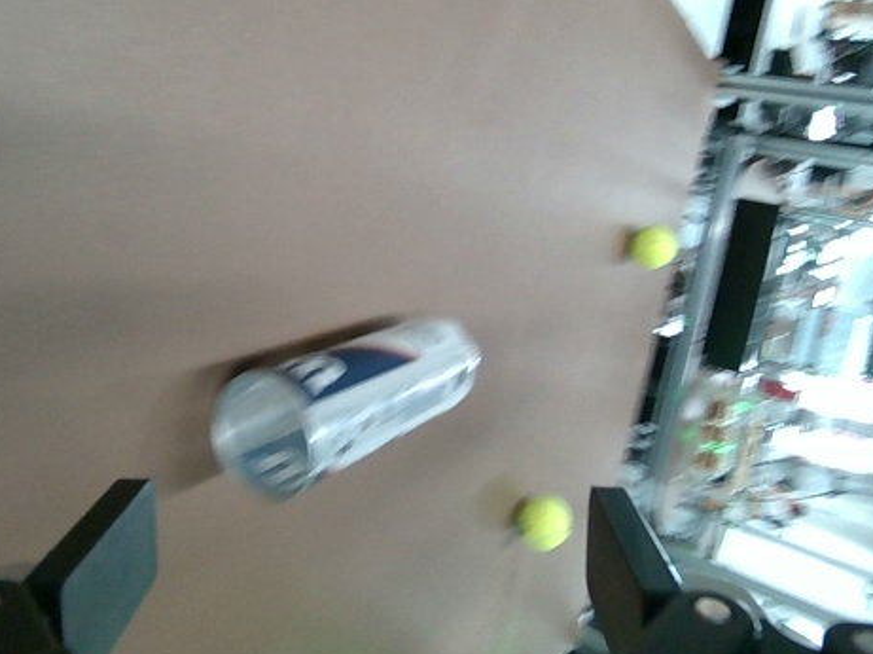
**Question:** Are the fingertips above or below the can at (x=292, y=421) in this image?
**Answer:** below

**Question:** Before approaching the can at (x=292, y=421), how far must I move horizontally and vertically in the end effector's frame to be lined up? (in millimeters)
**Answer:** left by 62 and down by 59

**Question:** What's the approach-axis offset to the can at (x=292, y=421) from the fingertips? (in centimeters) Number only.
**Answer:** 25

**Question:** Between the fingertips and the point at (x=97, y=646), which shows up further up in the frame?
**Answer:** the fingertips

